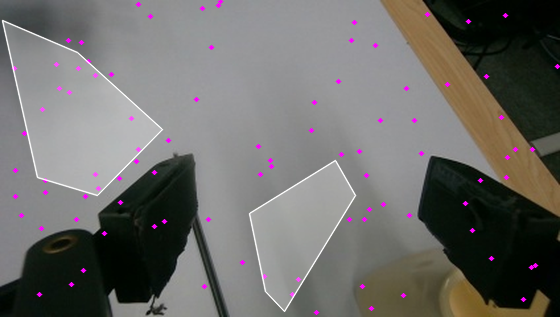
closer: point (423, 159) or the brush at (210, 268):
The brush at (210, 268).
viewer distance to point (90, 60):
28.5 centimeters.
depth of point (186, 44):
31.1 centimeters.
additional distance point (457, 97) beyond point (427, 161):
7.1 centimeters.
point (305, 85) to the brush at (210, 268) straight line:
20.6 centimeters.
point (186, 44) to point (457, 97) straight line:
34.0 centimeters.
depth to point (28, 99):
25.8 centimeters.
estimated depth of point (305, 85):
31.4 centimeters.
